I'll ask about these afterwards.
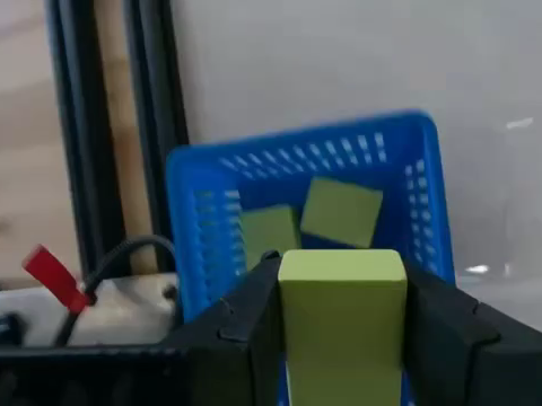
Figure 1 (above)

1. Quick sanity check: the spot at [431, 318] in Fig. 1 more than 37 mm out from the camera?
yes
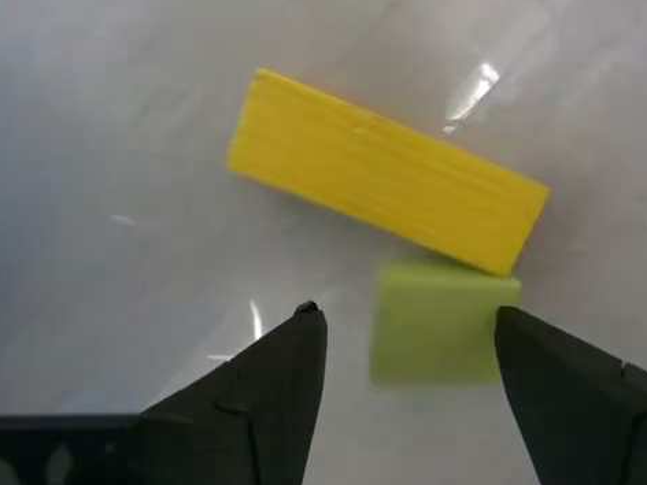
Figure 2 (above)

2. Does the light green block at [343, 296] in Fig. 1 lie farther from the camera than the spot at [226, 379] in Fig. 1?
yes
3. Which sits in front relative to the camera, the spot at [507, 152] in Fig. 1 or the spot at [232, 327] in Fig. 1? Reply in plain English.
Of the spot at [507, 152] in Fig. 1 and the spot at [232, 327] in Fig. 1, the camera is closer to the spot at [232, 327] in Fig. 1.
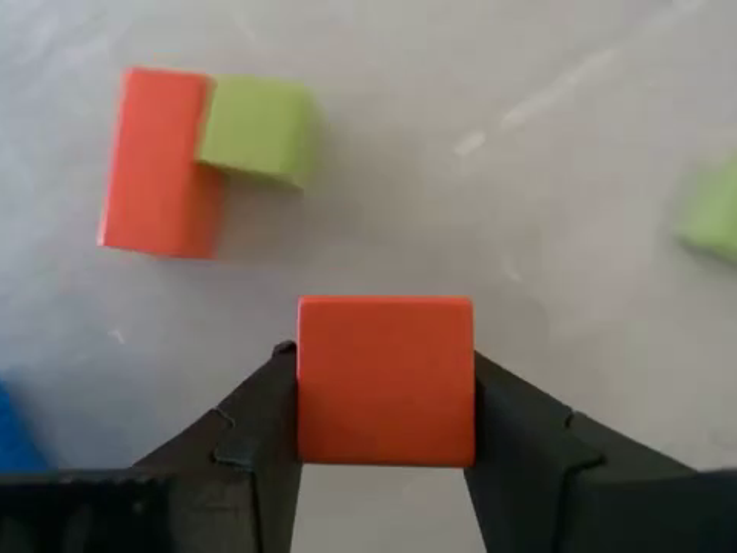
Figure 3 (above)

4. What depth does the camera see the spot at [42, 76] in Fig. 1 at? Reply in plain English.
The picture puts the spot at [42, 76] in Fig. 1 at a depth of 252 mm.
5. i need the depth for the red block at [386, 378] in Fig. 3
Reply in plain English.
Measured from the camera, the red block at [386, 378] in Fig. 3 is 85 mm away.
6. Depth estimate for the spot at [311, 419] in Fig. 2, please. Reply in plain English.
The spot at [311, 419] in Fig. 2 sits 90 mm from the camera.
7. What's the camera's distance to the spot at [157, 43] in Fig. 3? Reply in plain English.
The distance from the camera to the spot at [157, 43] in Fig. 3 is 189 mm.
